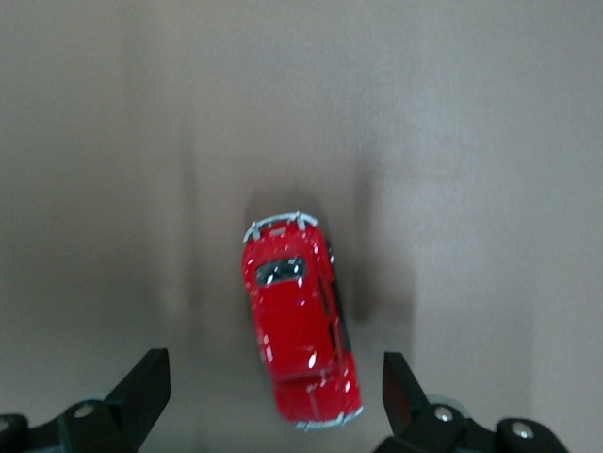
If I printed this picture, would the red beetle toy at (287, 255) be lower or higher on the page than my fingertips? Higher
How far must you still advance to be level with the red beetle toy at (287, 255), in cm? About 1.2 cm
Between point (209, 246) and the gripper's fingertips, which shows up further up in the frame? Point (209, 246)
